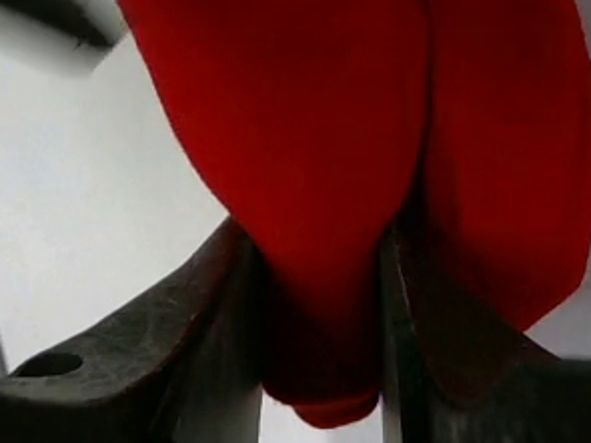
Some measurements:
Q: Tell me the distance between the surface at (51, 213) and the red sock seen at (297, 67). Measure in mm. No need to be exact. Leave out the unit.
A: 136
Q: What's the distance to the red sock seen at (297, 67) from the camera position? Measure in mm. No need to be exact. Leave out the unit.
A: 112
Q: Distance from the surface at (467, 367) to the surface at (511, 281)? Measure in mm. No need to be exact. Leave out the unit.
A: 49
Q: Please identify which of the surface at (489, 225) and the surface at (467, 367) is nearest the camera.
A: surface at (467, 367)
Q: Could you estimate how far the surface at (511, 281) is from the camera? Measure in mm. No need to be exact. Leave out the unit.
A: 121
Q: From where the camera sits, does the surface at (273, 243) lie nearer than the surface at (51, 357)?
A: no
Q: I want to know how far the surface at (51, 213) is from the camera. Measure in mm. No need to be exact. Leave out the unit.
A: 228
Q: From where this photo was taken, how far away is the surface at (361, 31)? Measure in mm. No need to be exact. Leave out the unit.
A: 111
